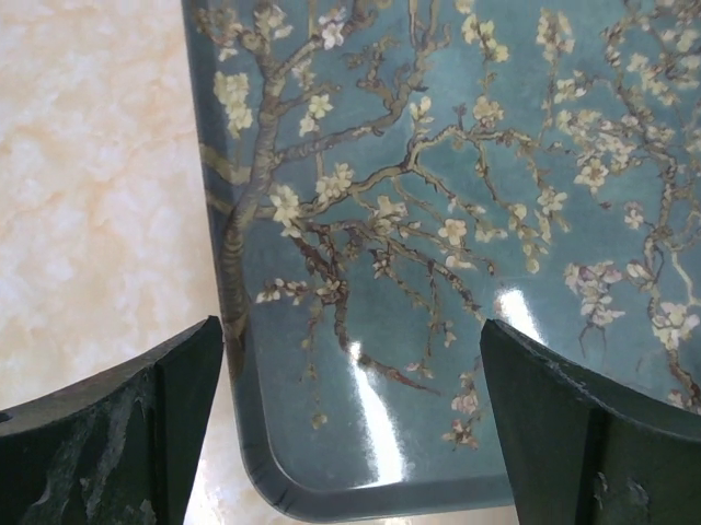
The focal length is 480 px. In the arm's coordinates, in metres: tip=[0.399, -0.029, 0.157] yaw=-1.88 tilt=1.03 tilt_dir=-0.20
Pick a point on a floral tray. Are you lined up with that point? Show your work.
Floral tray: at (495, 158)
Going straight down, the gripper lands at: (395, 333)
Offset right in the image ≈ 0.060 m
Offset up in the image ≈ 0.102 m
Image right, in the arm's axes = (cos(yaw), sin(yaw)) = (cos(-1.88), sin(-1.88)) = (-0.304, -0.953)
Image up, in the arm's axes = (-sin(yaw), cos(yaw)) = (0.953, -0.304)
Move = offset right × image right + offset up × image up = 0.060 × (-0.304, -0.953) + 0.102 × (0.953, -0.304) = (0.079, -0.088) m
Target = tip + move = (0.399, -0.029) + (0.079, -0.088) = (0.478, -0.117) m
Distance to move = √(0.079² + (-0.088)²) = 0.118 m
Lined up (within 0.02 m)? 0.118 ≥ 0.02, so no
